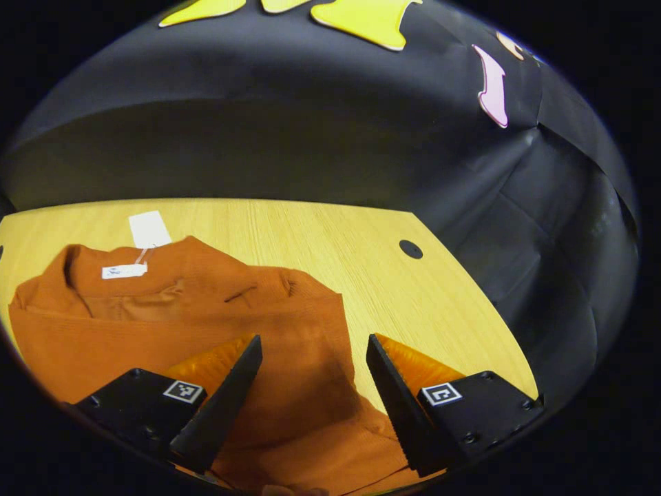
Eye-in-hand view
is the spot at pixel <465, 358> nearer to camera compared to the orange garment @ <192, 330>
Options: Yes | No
No
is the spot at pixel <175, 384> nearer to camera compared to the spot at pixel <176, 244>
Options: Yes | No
Yes
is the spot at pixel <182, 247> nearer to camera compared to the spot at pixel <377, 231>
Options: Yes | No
Yes
